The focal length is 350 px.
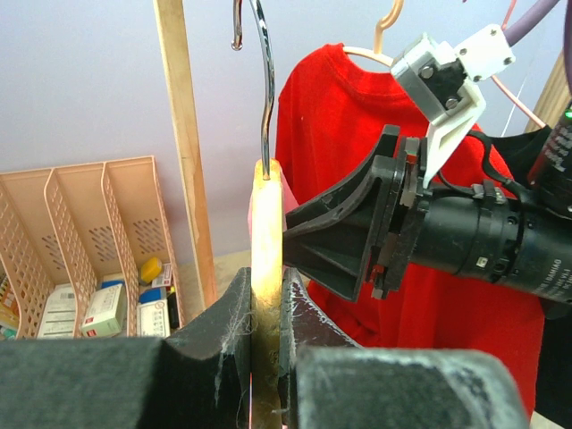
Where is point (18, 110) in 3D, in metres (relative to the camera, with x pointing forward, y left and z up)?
(0.530, 0.421, 0.166)

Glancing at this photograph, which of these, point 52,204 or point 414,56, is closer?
point 414,56

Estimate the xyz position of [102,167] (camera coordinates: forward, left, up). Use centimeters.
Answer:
(60.5, 33.0, 8.8)

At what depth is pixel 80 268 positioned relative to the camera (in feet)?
2.058

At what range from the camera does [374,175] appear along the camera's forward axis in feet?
0.606

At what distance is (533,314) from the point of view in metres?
0.262

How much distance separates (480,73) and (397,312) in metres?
0.358

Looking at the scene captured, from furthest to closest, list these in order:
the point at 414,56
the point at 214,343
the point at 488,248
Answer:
the point at 488,248
the point at 414,56
the point at 214,343

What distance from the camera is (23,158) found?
57.0 cm

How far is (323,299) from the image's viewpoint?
0.655 metres

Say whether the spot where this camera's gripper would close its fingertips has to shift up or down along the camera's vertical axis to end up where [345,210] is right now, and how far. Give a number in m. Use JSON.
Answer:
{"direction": "up", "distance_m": 0.029}

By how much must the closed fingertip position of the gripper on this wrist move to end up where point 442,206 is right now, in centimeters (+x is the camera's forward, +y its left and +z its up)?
(5.7, -9.8, 3.2)

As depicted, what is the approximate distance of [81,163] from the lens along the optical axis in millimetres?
605

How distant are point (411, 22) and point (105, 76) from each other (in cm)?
56.4

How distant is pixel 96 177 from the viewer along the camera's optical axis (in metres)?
0.612

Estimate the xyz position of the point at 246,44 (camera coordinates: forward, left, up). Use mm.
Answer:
(591, 76, 296)

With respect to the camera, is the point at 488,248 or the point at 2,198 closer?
the point at 488,248

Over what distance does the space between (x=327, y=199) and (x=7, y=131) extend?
563 millimetres

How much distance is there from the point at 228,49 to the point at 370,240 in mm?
508

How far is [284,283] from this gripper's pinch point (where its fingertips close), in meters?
0.028

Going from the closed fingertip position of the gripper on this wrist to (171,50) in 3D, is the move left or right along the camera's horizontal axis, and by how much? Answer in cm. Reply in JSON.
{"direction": "left", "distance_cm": 7.9}

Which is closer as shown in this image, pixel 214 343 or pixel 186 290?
pixel 214 343

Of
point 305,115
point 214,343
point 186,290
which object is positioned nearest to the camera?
point 214,343

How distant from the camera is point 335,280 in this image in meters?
0.245

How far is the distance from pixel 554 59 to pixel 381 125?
0.727 meters

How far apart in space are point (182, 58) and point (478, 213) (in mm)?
230

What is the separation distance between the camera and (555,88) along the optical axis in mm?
477
